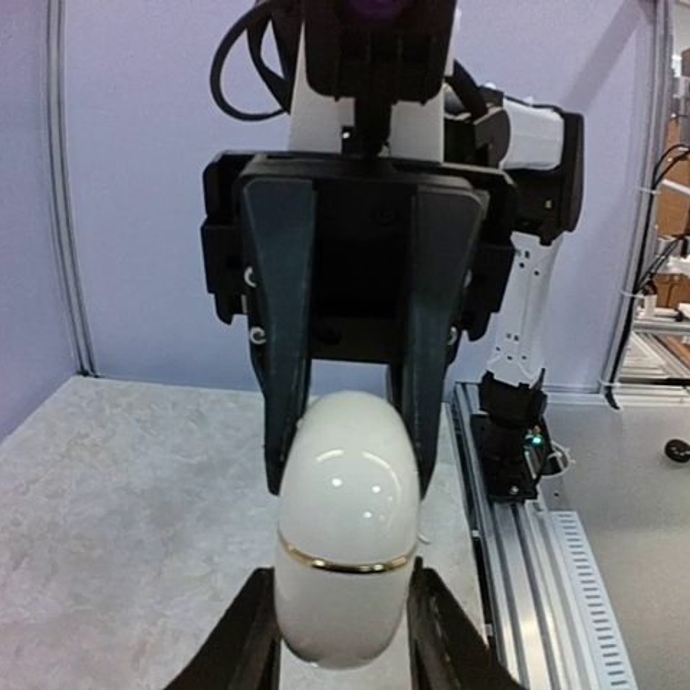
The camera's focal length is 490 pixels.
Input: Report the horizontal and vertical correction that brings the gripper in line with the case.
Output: Adjust 0 cm to the right and 3 cm up.
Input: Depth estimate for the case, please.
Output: Approximately 7 cm.
